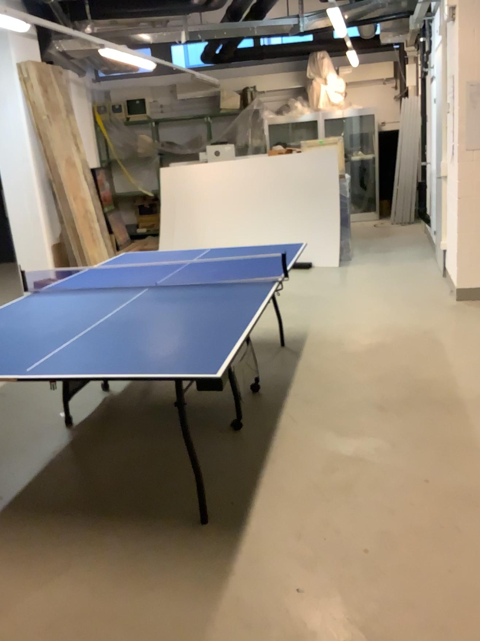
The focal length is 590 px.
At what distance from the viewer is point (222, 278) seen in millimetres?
3230

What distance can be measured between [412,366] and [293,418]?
3.46 feet

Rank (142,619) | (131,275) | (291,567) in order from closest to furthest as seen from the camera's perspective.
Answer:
(142,619) → (291,567) → (131,275)

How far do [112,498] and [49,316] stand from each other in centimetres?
92

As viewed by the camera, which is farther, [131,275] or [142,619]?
[131,275]

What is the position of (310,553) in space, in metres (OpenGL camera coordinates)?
(0.26, -0.86, -2.20)

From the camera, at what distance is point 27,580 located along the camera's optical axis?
2.18 m

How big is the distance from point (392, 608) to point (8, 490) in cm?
183

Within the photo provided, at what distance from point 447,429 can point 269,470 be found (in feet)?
3.16

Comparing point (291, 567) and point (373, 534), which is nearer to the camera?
point (291, 567)

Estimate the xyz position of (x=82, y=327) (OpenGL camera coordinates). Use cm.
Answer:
(-71, -3, -264)

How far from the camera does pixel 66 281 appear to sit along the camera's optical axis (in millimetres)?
3496

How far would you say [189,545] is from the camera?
2.31 metres

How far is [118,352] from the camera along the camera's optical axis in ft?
7.43

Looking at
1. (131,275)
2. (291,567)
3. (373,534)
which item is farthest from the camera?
(131,275)

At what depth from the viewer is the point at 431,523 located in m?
2.32

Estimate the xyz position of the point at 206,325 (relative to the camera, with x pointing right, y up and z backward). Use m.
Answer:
(-0.14, -0.02, -2.49)

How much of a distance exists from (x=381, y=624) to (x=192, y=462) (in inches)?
37.5

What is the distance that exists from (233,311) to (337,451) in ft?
2.91

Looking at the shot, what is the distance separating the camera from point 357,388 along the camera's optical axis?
3.62 m

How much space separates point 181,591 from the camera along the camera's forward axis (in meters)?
2.06

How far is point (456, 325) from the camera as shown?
4605 mm

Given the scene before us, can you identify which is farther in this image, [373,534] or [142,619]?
[373,534]
